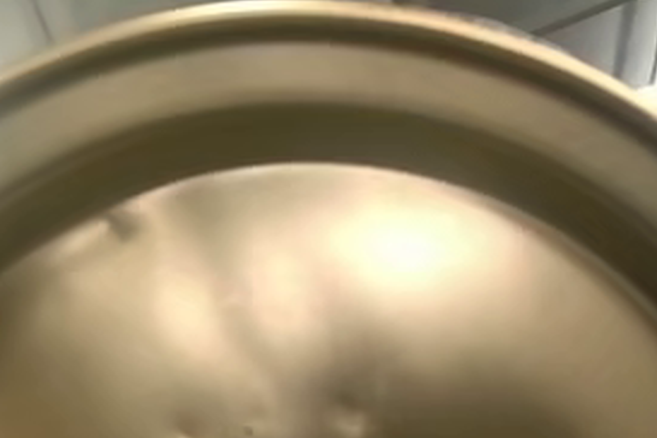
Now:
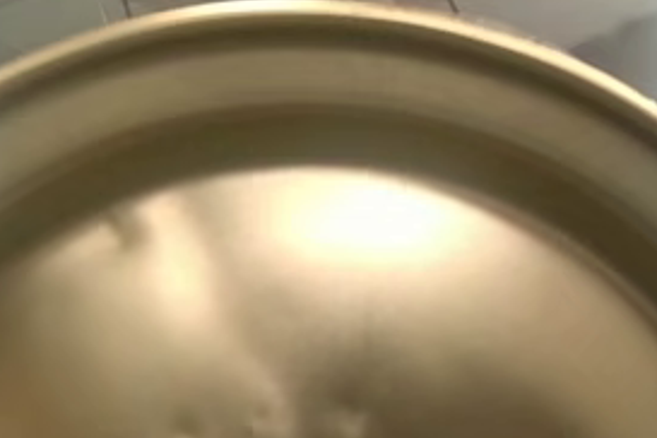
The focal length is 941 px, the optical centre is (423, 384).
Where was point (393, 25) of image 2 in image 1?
moved
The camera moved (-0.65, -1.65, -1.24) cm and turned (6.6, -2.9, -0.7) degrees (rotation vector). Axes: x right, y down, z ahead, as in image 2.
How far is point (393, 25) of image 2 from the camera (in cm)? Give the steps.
Match in image 1: it moved, so can't triangulate
Estimated depth ≈ 12.0 cm
